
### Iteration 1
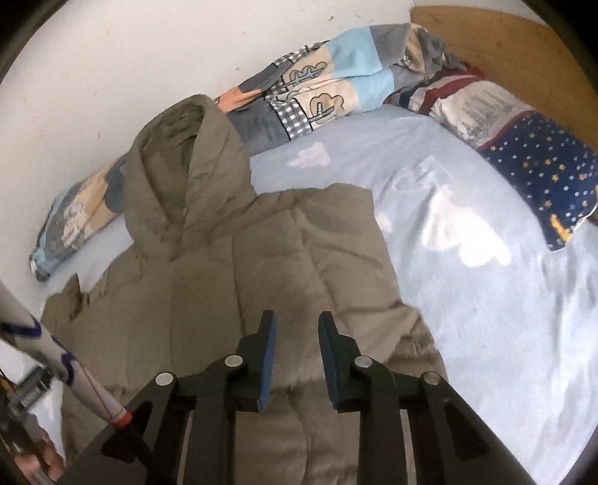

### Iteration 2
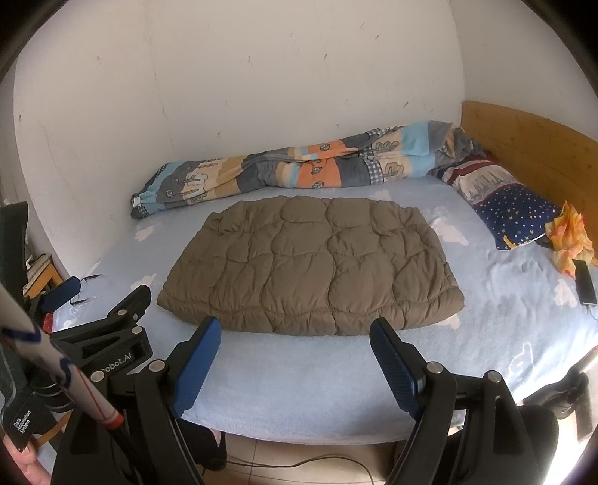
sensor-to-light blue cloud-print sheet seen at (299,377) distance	311 millimetres
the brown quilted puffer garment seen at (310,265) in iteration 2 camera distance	346 millimetres
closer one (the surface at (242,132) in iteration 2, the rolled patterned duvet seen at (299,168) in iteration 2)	the rolled patterned duvet seen at (299,168) in iteration 2
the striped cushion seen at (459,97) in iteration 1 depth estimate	356 millimetres
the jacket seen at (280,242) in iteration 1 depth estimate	218 millimetres
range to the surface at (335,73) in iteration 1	400 millimetres
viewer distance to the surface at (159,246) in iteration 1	302 millimetres
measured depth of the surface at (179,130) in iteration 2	1219 millimetres
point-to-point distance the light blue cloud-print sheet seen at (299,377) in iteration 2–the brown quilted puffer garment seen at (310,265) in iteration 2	172 millimetres
